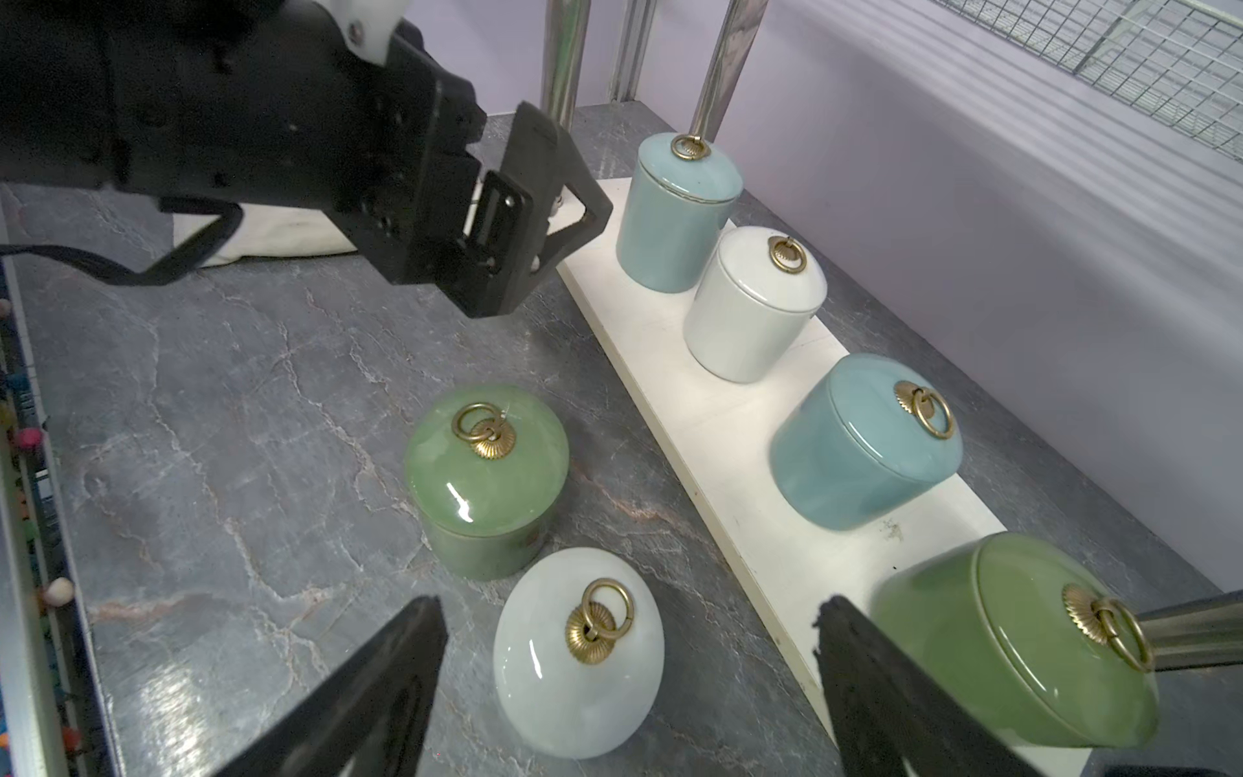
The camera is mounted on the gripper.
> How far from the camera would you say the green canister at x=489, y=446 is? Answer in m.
0.209 m.
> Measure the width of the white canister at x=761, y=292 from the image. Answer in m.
0.070 m.
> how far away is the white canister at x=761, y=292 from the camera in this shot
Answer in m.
0.262 m.
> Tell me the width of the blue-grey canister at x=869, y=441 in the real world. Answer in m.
0.097 m.
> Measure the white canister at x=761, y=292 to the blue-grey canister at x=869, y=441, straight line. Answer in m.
0.098 m.
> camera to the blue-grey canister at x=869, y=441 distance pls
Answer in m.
0.216 m.
